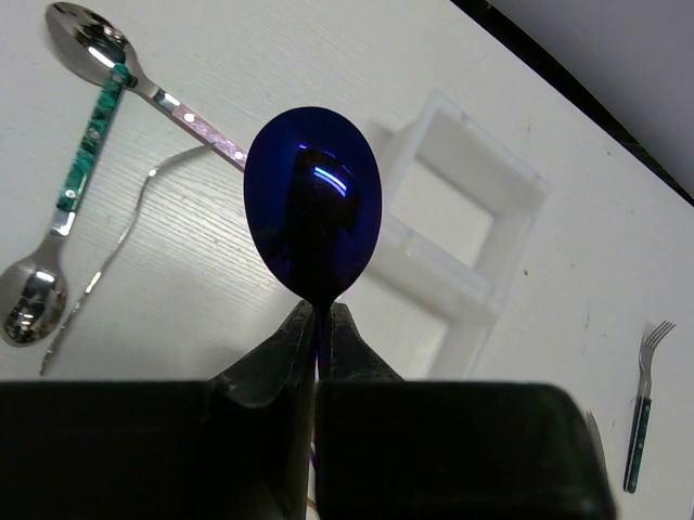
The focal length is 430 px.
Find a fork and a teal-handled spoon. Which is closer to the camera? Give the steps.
Fork: pixel (642, 408), depth ≈ 52.1 cm
Teal-handled spoon: pixel (33, 284), depth ≈ 28.9 cm
Depths: 28.9 < 52.1
Answer: teal-handled spoon
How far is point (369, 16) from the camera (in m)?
0.401
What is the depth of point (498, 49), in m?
0.458
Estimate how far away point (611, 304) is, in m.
0.516
